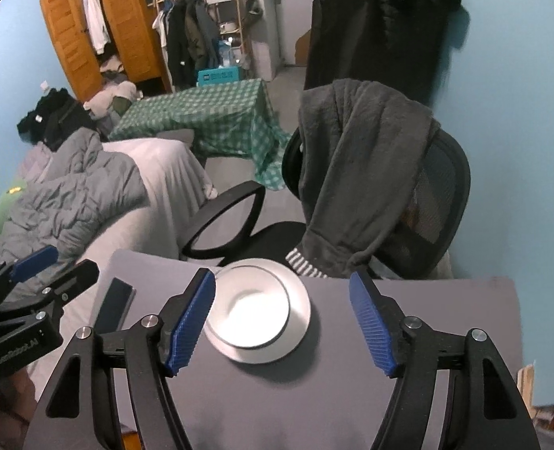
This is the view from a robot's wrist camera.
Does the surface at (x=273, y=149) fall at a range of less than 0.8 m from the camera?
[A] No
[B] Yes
A
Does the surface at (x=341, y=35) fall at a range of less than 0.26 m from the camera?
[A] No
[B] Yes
A
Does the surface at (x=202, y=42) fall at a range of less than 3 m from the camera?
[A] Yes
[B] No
A
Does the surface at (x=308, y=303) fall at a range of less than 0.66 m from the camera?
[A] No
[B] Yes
B
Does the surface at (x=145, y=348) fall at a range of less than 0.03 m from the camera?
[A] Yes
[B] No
B
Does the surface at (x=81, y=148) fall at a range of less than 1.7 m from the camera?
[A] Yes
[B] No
A
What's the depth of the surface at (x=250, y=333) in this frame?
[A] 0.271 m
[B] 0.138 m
A
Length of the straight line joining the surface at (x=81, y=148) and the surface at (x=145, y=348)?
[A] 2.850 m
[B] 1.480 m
B
